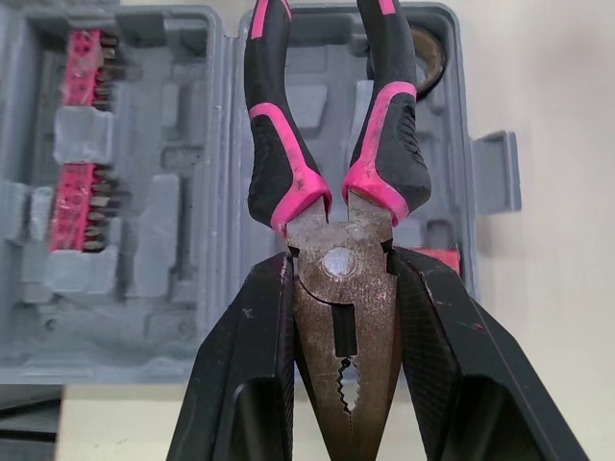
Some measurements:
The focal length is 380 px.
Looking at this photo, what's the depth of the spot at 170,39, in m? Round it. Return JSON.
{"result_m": 0.21}
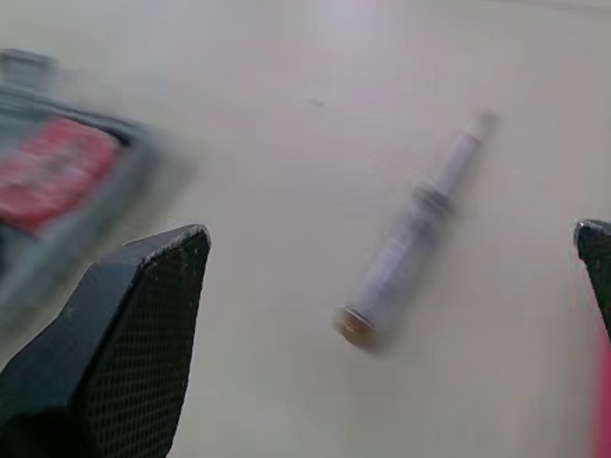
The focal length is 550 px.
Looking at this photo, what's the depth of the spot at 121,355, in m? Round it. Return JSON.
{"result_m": 0.07}
